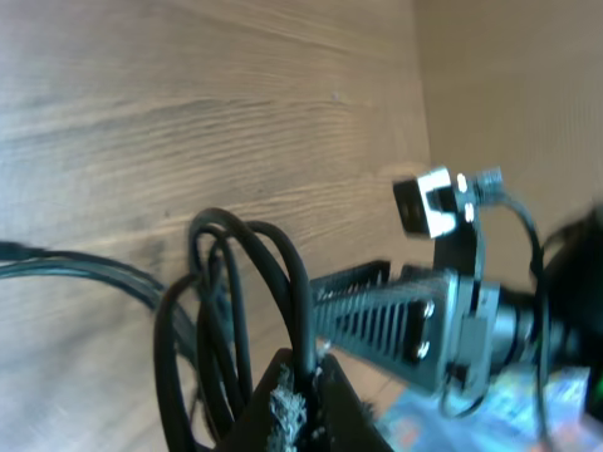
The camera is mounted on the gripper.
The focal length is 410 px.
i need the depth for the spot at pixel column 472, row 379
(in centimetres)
It's about 21.7 cm away.
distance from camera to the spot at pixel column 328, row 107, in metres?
It's roughly 0.631 m from the lens.
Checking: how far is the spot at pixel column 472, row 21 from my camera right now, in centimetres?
Its depth is about 82.3 cm.
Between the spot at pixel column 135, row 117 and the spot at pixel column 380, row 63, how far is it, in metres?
The distance is about 0.523 m.
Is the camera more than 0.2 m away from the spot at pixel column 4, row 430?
yep
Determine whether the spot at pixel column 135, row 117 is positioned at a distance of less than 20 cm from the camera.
nope
